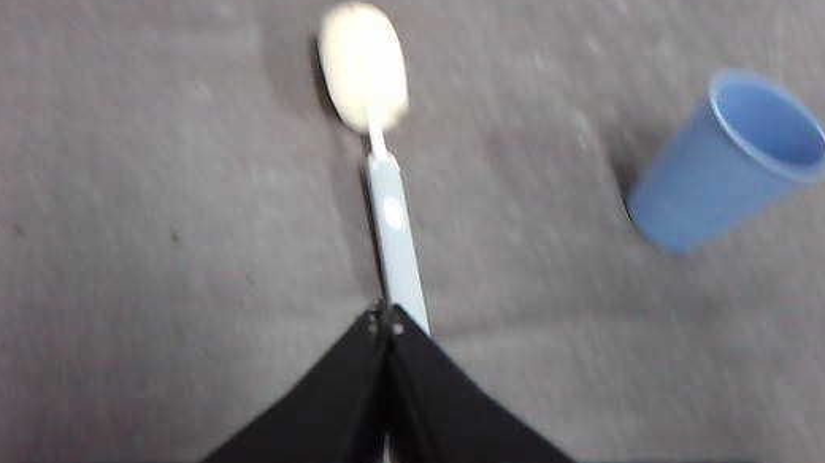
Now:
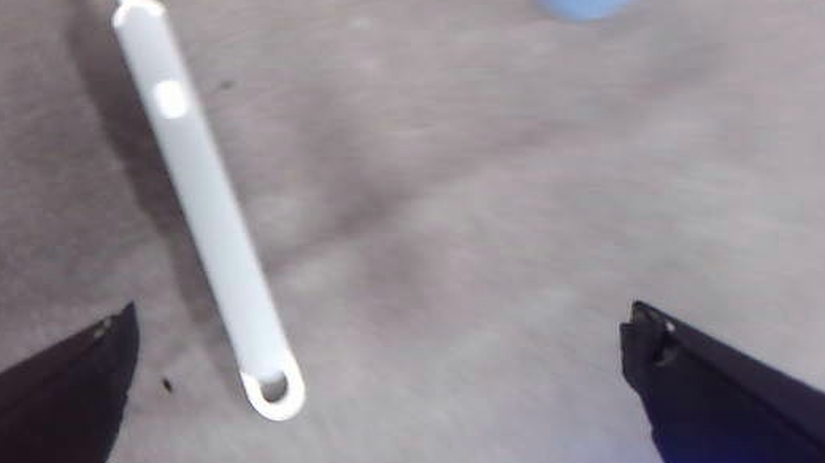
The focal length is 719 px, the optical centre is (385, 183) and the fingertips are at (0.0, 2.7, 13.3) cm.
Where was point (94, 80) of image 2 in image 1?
[341, 198]
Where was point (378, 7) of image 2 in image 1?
[525, 204]
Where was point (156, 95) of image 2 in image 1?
[384, 211]
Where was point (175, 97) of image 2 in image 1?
[396, 215]
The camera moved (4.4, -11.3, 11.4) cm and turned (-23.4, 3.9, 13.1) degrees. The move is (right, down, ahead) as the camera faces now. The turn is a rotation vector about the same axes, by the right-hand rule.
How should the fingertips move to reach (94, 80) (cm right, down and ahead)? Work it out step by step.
Match in image 1: (341, 198)
Lens distortion: small
With the camera's turn undone = (341, 198) rotated by (23.4, -3.9, -13.1) degrees = (255, -92)
Parallax in y = -92 - 80 = -172 px
Pixels from centre = -92 - 183 = -275 px
Depth = (focal length · move down - pixels from centre · move ahead) / parallax = (719 · (-11.3) - (-275) · 11.4) / (-172) = (-8124.7 - (-3135)) / (-172) = -4989.7 / (-172) = 29.0 cm
Right of the camera = (x - centre x) · depth / focal length = (94 - 385) · 29.0 / 719 = -11.7 cm
Down from the camera = (y - centre y) · depth / focal length = (80 - 183) · 29.0 / 719 = -4.2 cm
From the fingertips = (right, down, depth) - fingertips = (-11.7, -4.2, 29.0) - (0.0, 2.7, 13.3) = (-11.7, -6.9, 15.7) cm
Between the fingers? no
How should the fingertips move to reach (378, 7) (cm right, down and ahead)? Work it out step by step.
Match in image 1: (525, 204)
Lens distortion: small
With the camera's turn undone = (525, 204) rotated by (23.4, -3.9, -13.1) degrees = (450, -130)
Parallax in y = -130 - 7 = -137 px
Pixels from centre = -130 - 183 = -313 px
Depth = (focal length · move down - pixels from centre · move ahead) / parallax = (719 · (-11.3) - (-313) · 11.4) / (-137) = (-8124.7 - (-3568.2)) / (-137) = -4556.5 / (-137) = 33.3 cm
Right of the camera = (x - centre x) · depth / focal length = (378 - 385) · 33.3 / 719 = -0.3 cm
Down from the camera = (y - centre y) · depth / focal length = (7 - 183) · 33.3 / 719 = -8.2 cm
From the fingertips = (right, down, depth) - fingertips = (-0.3, -8.2, 33.3) - (0.0, 2.7, 13.3) = (-0.3, -10.9, 20.0) cm
Between the fingers? no
